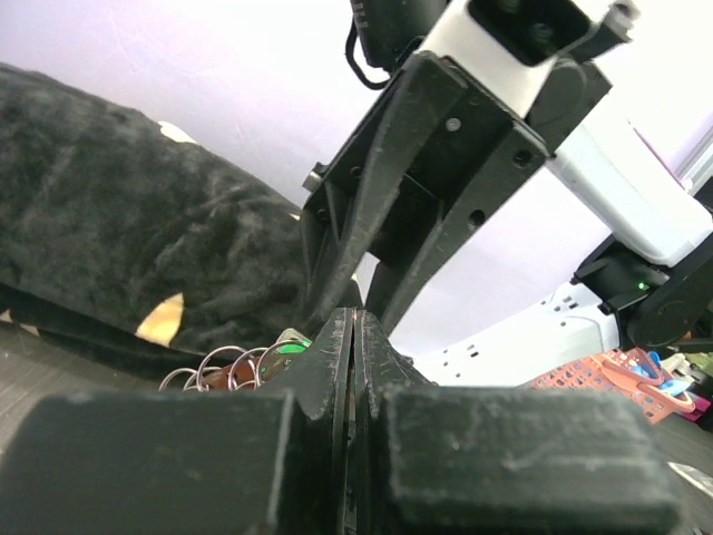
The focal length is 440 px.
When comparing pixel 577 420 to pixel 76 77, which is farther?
pixel 76 77

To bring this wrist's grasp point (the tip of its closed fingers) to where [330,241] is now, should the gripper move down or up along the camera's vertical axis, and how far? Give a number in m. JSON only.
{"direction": "up", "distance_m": 0.030}

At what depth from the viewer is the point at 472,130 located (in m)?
0.19

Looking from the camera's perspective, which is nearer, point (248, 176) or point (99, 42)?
point (248, 176)

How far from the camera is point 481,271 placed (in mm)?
725

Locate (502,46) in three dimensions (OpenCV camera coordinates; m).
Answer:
(0.063, -0.095, 0.185)

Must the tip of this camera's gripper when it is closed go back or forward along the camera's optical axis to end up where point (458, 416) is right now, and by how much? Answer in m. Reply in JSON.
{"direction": "back", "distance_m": 0.116}

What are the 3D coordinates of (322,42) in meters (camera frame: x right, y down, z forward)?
(-0.048, -0.321, 0.616)

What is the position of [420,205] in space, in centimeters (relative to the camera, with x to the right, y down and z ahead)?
(3.1, -3.1, 21.5)

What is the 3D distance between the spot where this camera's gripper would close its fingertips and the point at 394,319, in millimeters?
38

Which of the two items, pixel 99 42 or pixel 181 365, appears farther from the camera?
pixel 99 42

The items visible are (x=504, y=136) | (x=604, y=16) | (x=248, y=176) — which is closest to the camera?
(x=604, y=16)

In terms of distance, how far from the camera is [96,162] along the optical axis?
0.41 m

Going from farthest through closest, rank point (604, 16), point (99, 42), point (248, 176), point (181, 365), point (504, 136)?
point (99, 42) > point (248, 176) > point (181, 365) > point (504, 136) > point (604, 16)

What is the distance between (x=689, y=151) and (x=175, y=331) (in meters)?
0.71

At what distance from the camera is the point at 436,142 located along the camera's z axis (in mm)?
199

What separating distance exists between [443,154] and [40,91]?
17.16 inches

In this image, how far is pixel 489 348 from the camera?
414mm

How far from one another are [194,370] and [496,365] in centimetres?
29.7

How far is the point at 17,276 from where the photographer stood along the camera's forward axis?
37.4 cm

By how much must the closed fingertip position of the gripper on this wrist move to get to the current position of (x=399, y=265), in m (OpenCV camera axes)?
(0.022, -0.019, 0.049)

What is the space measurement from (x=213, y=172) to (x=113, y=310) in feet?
0.57

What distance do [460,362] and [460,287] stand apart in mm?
334

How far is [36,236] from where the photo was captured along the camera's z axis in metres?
0.38

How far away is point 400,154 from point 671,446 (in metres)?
4.14

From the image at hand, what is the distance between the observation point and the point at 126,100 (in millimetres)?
672

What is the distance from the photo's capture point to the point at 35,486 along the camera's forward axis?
0.03 metres
